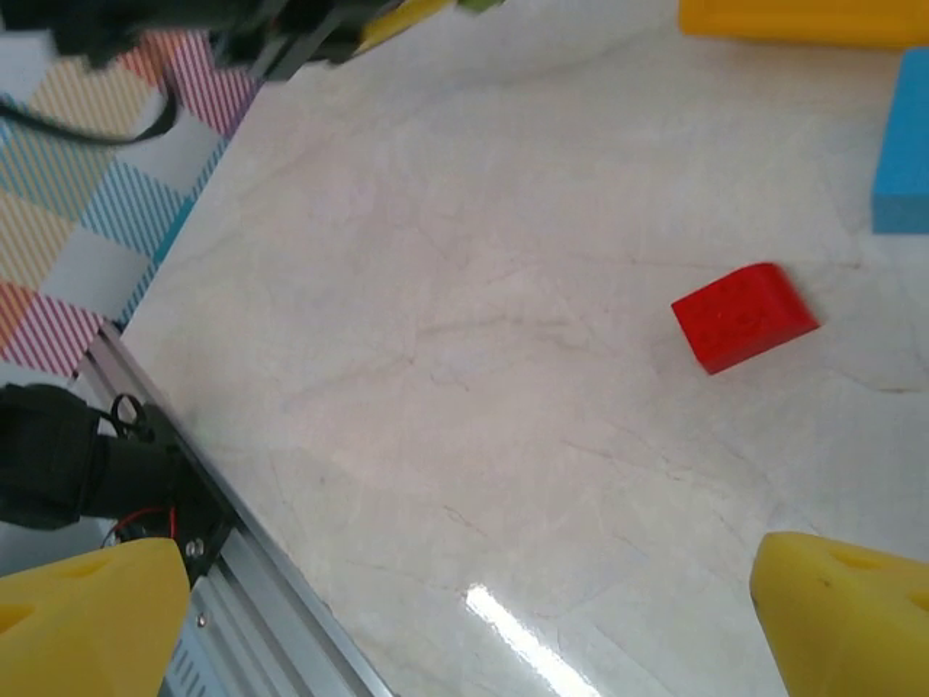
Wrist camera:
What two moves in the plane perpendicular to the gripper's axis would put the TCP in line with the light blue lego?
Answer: 6.3 in right, then 1.4 in up
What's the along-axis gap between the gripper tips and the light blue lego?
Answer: 5.7 in
